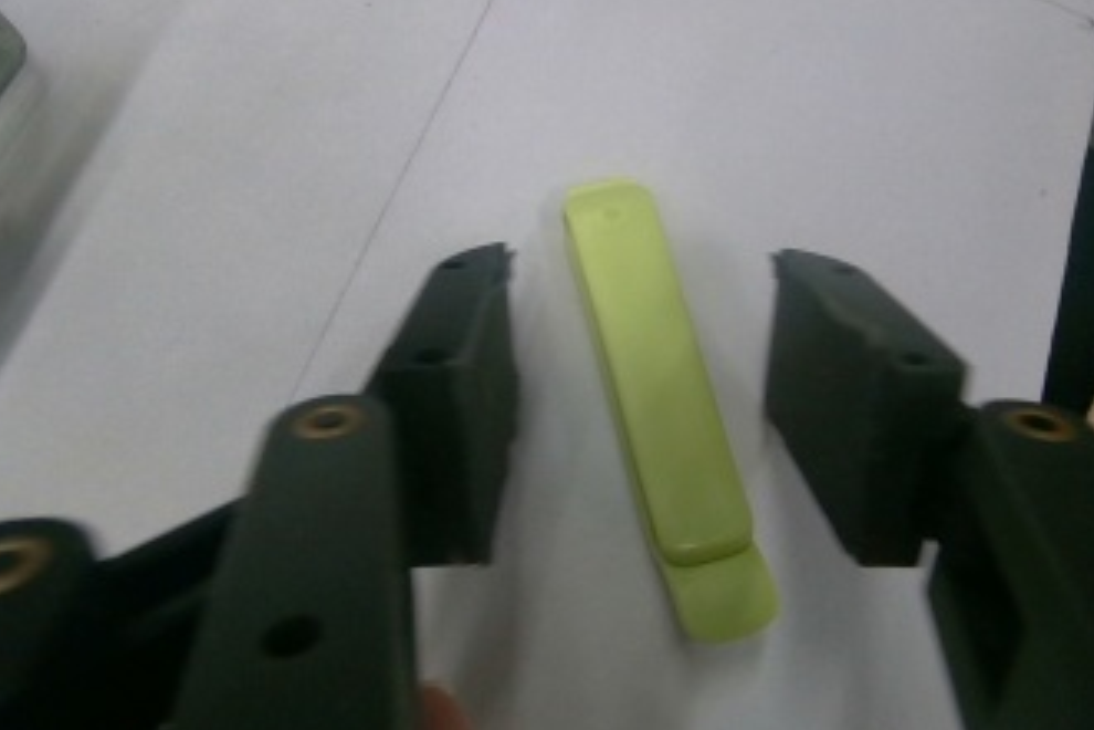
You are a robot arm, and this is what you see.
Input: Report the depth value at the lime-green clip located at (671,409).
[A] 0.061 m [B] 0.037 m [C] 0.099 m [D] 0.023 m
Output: C
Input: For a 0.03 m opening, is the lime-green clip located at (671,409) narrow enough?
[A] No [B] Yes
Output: B
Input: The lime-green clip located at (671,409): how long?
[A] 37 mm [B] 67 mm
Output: B
